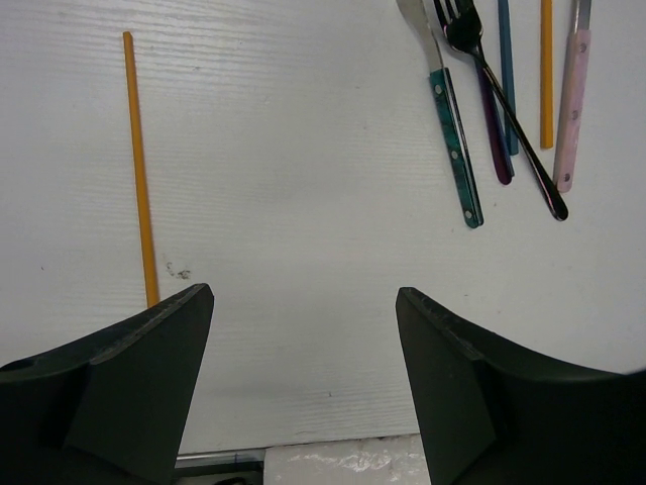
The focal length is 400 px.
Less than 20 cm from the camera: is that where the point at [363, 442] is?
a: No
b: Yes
a: No
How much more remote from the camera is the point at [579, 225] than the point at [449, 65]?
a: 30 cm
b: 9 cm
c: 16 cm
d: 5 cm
d: 5 cm
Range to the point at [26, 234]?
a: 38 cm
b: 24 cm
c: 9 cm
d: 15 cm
b: 24 cm
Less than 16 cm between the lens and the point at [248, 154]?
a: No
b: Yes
a: No
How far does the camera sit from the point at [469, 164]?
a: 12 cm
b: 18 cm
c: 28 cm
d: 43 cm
c: 28 cm
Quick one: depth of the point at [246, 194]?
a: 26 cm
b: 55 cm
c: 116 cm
a: 26 cm
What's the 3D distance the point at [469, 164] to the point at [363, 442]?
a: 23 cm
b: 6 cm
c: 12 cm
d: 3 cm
a: 23 cm
